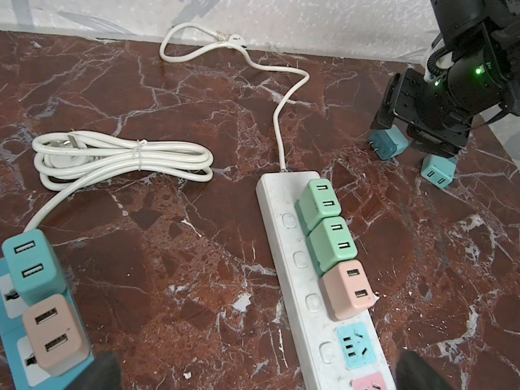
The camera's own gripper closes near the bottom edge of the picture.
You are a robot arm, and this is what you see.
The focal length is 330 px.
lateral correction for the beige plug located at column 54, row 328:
Left
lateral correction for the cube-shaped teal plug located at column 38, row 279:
Left
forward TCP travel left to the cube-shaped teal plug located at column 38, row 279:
11.7 centimetres
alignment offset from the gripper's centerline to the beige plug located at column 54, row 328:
Left: 13.2 centimetres, down: 9.0 centimetres
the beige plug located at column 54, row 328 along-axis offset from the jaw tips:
9.5 centimetres
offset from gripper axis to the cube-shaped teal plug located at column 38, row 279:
Left: 15.0 centimetres, down: 7.1 centimetres
